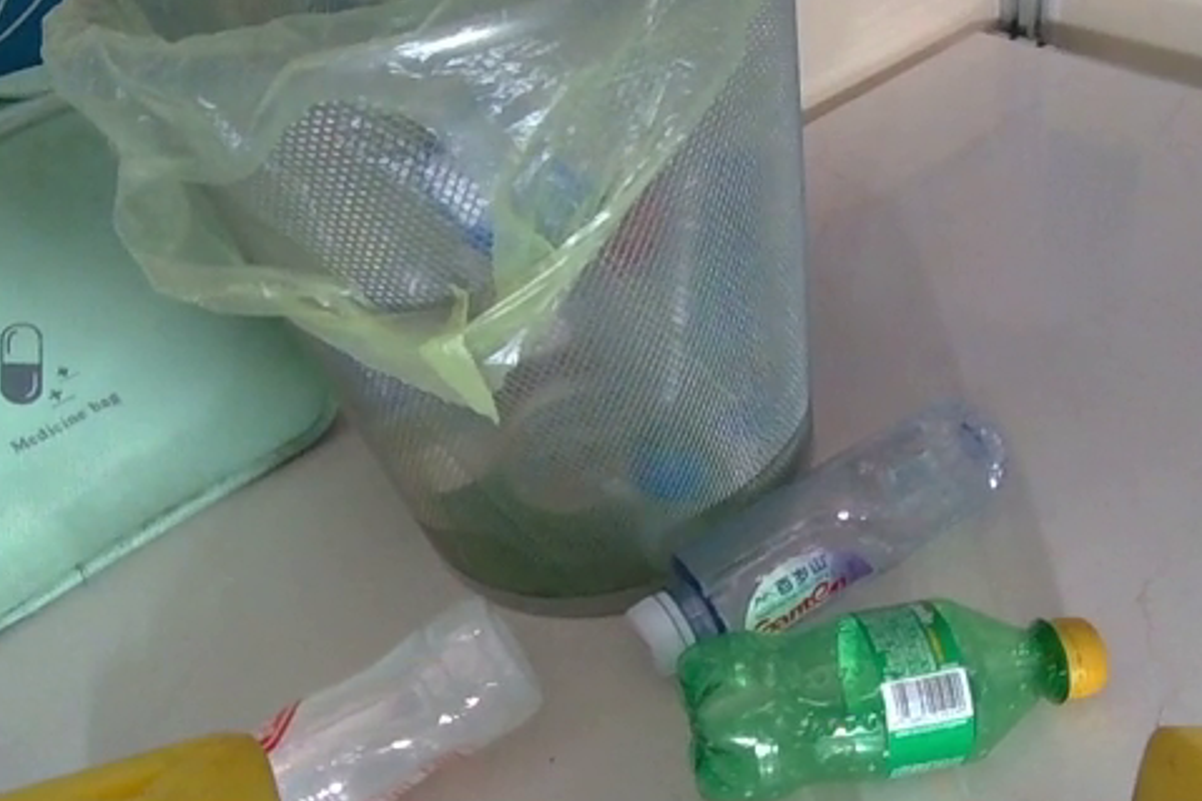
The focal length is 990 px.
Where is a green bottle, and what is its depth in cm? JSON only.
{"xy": [894, 691], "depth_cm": 34.4}
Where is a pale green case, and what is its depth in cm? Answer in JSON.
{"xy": [69, 410], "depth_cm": 48.1}
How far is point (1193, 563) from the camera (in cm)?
42.4
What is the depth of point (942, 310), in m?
0.581
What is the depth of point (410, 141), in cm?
25.5
